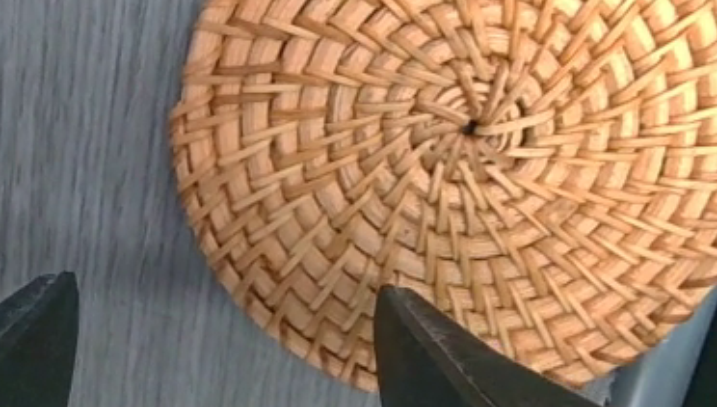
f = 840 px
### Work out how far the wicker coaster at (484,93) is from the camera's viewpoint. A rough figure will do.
0.15 m

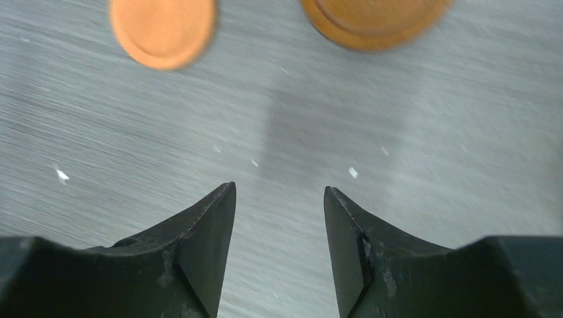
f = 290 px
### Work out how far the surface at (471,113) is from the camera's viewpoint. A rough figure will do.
0.21 m

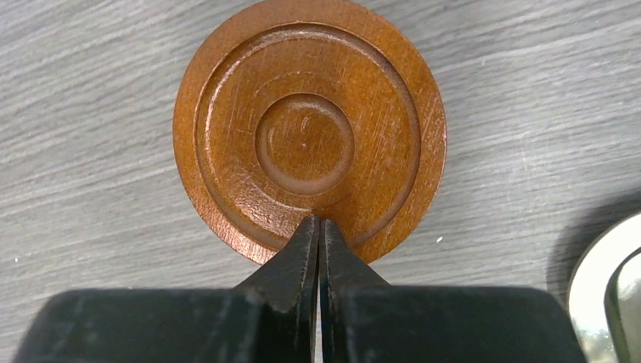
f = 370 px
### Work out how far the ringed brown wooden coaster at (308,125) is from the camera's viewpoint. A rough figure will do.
0.14 m

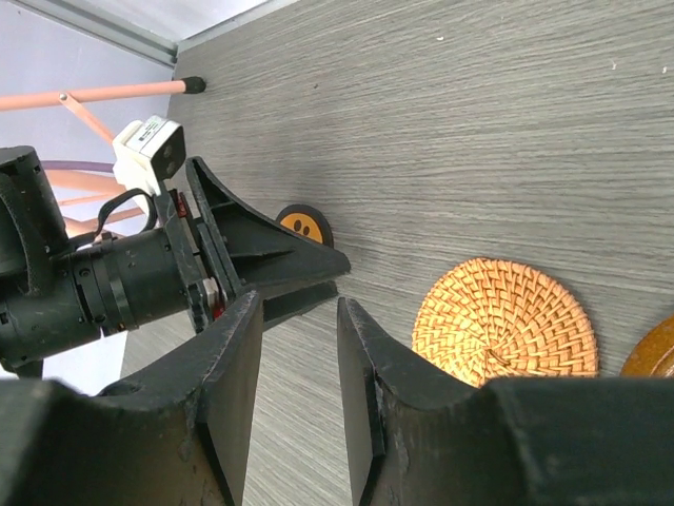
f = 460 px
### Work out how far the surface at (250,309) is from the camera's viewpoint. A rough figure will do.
0.13 m

